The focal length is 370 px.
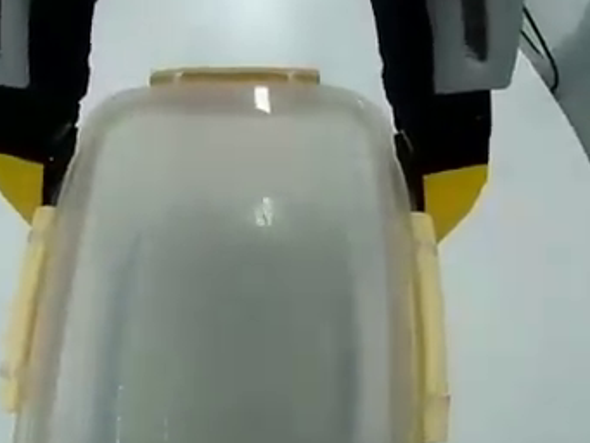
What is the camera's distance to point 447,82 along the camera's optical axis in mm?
77

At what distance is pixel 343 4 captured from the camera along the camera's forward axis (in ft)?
0.981

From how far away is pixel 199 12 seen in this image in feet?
0.900

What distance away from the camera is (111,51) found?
245mm

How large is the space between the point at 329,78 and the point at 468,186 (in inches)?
6.33

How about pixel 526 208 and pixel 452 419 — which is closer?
pixel 452 419

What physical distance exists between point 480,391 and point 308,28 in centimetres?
27.2

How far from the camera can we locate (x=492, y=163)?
217mm

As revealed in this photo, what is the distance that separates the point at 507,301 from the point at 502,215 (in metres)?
0.054

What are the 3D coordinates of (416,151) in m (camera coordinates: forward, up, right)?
(0.094, 0.019, 0.033)

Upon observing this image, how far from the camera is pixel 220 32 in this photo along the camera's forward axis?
258 mm

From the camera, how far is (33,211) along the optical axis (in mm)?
96

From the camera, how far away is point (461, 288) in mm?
171

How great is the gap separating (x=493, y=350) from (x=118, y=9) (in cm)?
39.4

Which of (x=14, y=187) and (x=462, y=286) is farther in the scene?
(x=462, y=286)

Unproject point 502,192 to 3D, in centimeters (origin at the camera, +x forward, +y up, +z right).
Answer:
(20.7, 2.4, 13.2)

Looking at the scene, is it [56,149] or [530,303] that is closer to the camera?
[56,149]

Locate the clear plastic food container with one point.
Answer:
[220,360]
